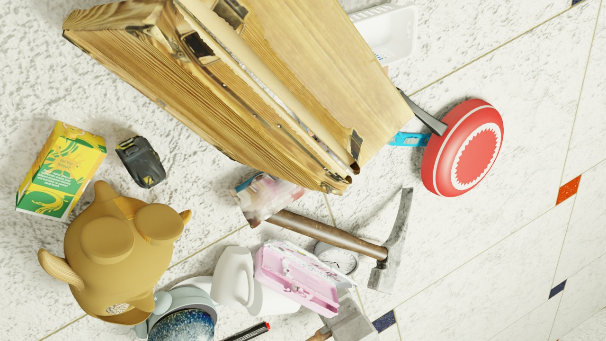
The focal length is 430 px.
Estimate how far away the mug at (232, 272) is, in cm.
75.8
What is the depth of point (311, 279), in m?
0.779
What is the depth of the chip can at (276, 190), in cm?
70.5
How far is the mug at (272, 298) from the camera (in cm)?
87.2
